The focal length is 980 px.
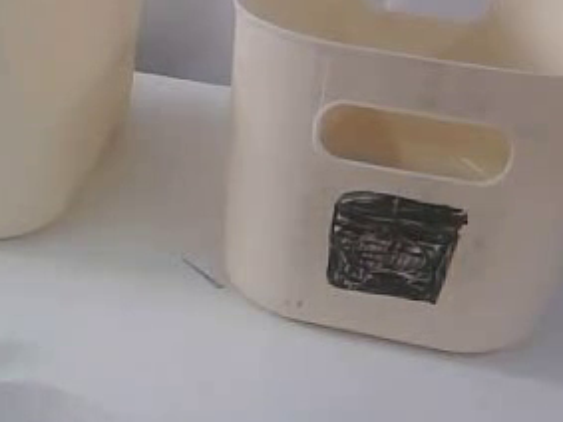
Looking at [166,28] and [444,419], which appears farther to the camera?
[166,28]

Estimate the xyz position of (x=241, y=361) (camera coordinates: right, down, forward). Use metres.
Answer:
(-0.017, 0.064, 0.416)

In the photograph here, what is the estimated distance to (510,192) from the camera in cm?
38.4

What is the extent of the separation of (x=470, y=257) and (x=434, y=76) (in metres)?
0.084

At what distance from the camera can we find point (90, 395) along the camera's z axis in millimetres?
384

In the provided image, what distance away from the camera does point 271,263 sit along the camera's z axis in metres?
0.431

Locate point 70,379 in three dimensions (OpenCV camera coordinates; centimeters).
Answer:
(-8.6, 6.9, 39.1)

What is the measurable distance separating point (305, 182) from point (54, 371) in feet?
0.422

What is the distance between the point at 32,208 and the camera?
473 millimetres

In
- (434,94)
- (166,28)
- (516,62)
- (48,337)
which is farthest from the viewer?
(166,28)

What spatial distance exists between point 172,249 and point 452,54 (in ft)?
0.659

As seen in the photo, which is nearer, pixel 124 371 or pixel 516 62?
pixel 124 371

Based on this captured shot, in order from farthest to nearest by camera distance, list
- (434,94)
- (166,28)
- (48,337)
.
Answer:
(166,28) > (48,337) > (434,94)

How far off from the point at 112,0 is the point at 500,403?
0.851 ft

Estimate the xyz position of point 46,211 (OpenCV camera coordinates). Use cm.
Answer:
(-11.8, 0.0, 48.4)

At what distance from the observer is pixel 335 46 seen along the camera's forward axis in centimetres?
36.1

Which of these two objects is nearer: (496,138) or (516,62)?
(496,138)

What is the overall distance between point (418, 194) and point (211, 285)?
0.121m

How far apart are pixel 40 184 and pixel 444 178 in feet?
0.642

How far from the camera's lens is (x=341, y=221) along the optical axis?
406 millimetres

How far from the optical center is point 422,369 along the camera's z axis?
1.401 ft

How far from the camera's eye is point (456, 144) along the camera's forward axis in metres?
0.566

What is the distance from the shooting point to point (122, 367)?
0.402 m
